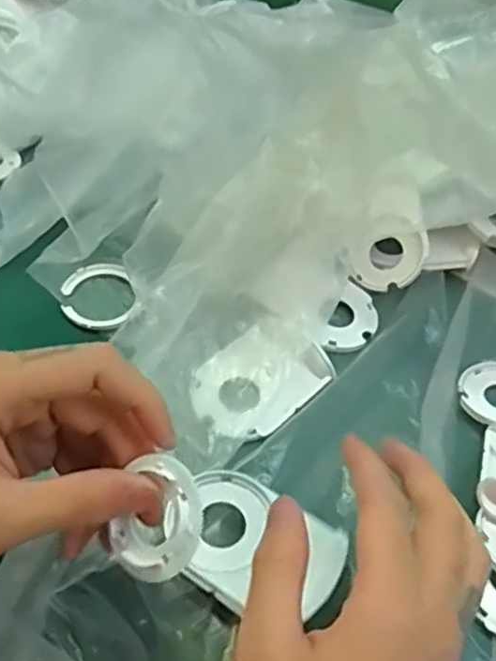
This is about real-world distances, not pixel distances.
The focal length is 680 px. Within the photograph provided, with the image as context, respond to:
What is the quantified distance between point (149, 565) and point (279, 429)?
13.4cm

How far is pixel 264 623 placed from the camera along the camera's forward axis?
22.9 cm

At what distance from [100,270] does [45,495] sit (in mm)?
221

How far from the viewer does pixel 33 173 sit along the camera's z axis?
0.44 meters

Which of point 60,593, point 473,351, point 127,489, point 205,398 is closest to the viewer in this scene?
point 127,489

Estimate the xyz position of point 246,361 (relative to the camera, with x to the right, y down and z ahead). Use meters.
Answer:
(-0.001, 0.018, 0.388)

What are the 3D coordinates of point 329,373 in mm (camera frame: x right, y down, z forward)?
(47, 25, 390)

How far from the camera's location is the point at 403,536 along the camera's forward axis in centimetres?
23.7

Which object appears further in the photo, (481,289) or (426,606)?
(481,289)

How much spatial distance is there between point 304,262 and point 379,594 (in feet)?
0.71

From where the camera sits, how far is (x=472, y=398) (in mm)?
396

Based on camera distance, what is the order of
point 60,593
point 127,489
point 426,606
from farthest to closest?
point 60,593 → point 127,489 → point 426,606

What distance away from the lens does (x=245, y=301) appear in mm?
395

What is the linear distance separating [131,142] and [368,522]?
0.32 m

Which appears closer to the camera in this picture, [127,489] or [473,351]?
[127,489]

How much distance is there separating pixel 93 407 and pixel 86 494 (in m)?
0.03

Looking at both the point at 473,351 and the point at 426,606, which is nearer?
the point at 426,606

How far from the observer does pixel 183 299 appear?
0.38 metres

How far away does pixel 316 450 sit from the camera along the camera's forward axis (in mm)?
364

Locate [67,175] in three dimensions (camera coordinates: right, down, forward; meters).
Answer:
(-0.120, -0.103, 0.453)

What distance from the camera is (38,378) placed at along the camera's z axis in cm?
24.4

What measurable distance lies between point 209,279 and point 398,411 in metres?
0.13

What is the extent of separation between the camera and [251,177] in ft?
1.28
